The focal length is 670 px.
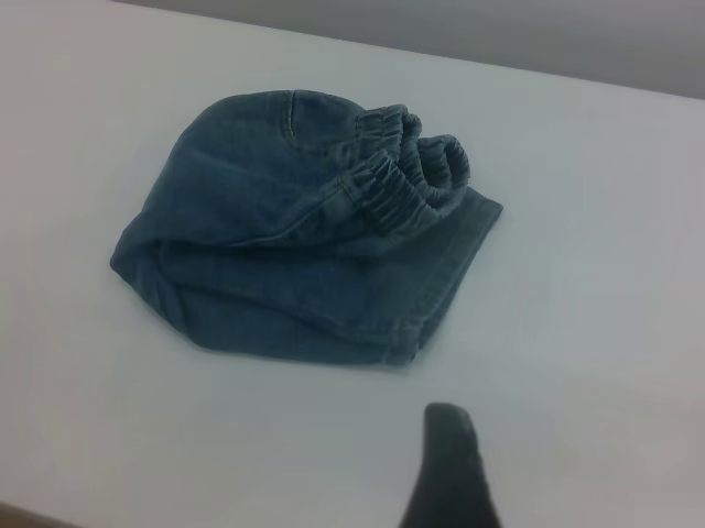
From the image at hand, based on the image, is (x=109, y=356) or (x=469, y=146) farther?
(x=469, y=146)

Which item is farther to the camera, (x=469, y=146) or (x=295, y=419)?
(x=469, y=146)

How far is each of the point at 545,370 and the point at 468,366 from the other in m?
0.058

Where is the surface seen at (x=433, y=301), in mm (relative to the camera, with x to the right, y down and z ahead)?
(68, 24, 532)

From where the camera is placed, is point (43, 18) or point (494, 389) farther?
point (43, 18)

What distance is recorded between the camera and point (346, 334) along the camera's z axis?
50.6 cm

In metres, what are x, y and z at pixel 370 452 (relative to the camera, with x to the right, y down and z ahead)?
(0.016, 0.123, 0.455)

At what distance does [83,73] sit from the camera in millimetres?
731

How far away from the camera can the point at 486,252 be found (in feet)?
1.910

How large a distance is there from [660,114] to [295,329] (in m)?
0.458

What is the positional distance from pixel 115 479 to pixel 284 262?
20.0 centimetres

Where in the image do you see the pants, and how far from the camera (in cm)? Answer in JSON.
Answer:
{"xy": [297, 243], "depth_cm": 52.9}

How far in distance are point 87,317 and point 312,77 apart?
14.59 inches

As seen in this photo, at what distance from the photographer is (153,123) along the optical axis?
2.224ft

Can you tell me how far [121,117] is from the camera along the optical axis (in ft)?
2.243

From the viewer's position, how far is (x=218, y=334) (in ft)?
1.646

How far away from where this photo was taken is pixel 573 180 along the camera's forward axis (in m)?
0.639

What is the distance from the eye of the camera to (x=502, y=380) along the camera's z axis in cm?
50.3
